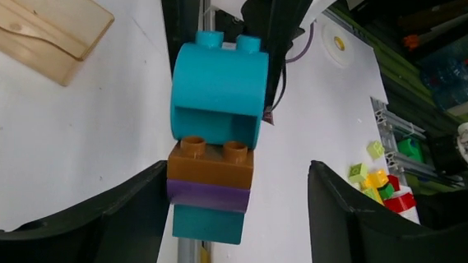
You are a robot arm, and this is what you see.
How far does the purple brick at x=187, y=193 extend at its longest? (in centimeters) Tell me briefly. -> Estimated 3.1cm.
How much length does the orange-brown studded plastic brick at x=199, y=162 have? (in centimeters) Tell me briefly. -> Around 3.1cm long.
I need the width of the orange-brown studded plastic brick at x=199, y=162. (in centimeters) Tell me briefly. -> Around 1.5cm across.
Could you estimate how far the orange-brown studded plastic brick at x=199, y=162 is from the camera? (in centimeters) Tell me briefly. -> Somewhere near 11.8cm.
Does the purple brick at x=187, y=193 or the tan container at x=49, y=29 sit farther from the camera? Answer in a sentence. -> It's the tan container.
